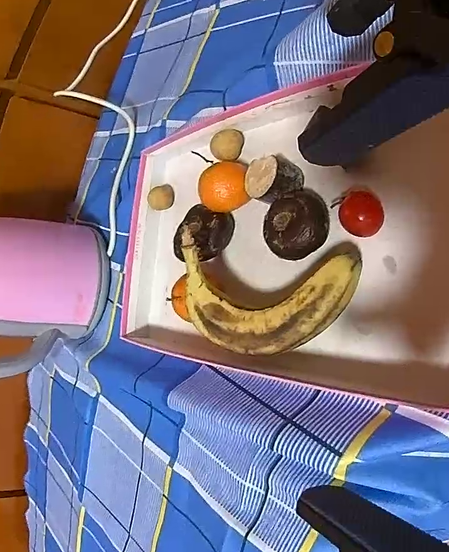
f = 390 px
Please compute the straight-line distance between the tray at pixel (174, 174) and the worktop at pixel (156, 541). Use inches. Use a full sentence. The worktop at pixel (156, 541) lies at a distance from the tray at pixel (174, 174) of about 14.8 inches.
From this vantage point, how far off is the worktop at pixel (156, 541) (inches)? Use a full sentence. The range from the camera to the worktop at pixel (156, 541) is 12.7 inches.
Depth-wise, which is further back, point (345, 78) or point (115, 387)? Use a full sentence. Of point (345, 78) and point (115, 387), the one farther from the camera is point (115, 387).
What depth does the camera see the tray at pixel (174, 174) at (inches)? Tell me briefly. The depth of the tray at pixel (174, 174) is 14.6 inches.
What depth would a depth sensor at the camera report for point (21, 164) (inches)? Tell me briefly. Point (21, 164) is at a depth of 20.1 inches.
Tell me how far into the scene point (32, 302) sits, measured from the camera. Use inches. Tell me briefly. The camera is separated from point (32, 302) by 14.9 inches.
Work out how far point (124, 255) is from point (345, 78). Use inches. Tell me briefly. The distance separating point (124, 255) and point (345, 78) is roughly 11.7 inches.
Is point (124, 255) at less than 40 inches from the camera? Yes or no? yes
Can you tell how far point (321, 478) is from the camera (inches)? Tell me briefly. Along the camera's viewing axis, point (321, 478) is 8.2 inches out.
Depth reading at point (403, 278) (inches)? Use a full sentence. Seen from the camera, point (403, 278) lies at a depth of 7.9 inches.
